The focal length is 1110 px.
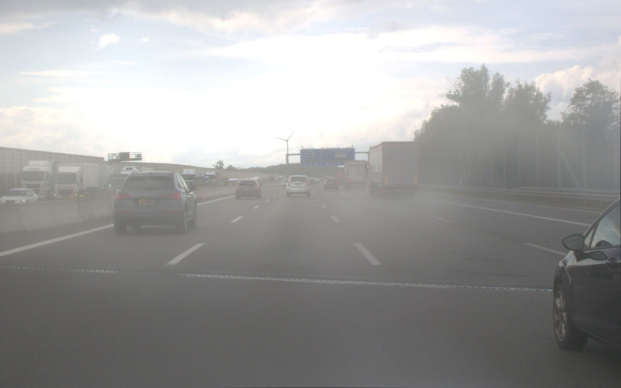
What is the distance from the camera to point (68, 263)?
63.9 ft

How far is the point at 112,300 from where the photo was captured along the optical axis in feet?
44.9

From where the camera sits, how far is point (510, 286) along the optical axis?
1551cm

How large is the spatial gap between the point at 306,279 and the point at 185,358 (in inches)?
286

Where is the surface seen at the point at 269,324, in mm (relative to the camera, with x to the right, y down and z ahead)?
(-403, 1387, 11483)

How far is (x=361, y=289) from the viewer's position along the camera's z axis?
49.5 ft

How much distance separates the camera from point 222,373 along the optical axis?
8669 millimetres

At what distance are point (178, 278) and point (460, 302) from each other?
5.07 meters

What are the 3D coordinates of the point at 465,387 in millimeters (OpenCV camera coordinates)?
(1140, 1423, 8041)

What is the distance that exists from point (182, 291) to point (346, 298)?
7.37ft

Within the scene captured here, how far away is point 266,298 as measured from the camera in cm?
1402

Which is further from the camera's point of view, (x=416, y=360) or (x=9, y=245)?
(x=9, y=245)

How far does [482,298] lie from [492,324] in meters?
2.53

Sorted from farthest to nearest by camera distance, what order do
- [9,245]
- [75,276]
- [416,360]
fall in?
[9,245] > [75,276] > [416,360]

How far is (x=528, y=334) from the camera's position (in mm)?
10767

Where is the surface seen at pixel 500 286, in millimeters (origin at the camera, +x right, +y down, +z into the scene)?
(2663, 1330, 15360)

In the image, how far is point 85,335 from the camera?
10762 millimetres

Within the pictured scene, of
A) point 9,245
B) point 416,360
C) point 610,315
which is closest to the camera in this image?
point 610,315

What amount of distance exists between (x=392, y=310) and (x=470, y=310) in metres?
0.88

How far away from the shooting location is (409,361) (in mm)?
9216

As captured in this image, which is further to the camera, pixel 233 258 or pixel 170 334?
pixel 233 258

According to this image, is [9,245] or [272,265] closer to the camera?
[272,265]

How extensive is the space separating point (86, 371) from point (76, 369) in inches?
5.6
